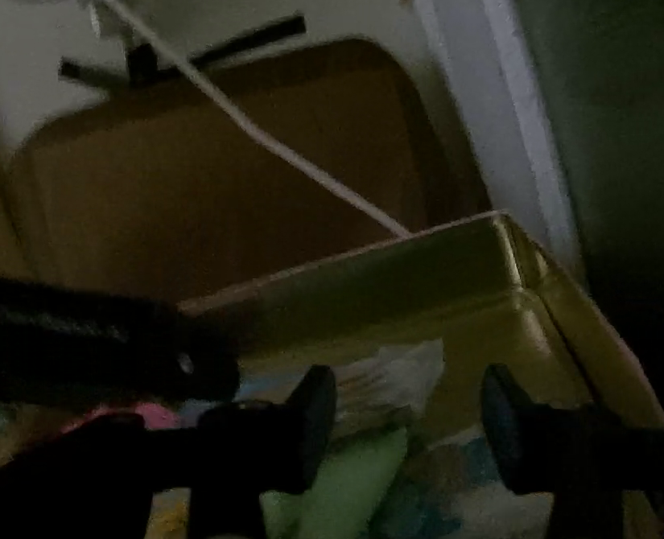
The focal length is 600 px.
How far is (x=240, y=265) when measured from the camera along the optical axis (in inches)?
18.04

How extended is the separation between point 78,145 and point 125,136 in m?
0.043

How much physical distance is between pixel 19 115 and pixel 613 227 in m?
0.510

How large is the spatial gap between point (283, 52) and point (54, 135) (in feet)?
0.677

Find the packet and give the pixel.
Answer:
(401, 364)

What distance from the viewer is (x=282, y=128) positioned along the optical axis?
461mm

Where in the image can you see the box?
(525,276)

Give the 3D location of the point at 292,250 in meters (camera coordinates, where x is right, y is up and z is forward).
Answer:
(-0.030, 0.014, 0.459)

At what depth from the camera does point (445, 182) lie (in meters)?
0.472

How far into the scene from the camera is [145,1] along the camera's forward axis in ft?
1.575

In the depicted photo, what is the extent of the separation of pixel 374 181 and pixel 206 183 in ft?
0.431

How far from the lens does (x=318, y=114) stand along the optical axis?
1.517 feet

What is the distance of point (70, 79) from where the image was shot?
1.565 ft

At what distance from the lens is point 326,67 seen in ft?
1.523

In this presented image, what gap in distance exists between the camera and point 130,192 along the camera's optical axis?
0.459 metres

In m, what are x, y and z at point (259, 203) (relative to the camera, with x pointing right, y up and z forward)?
(-0.056, 0.050, 0.459)
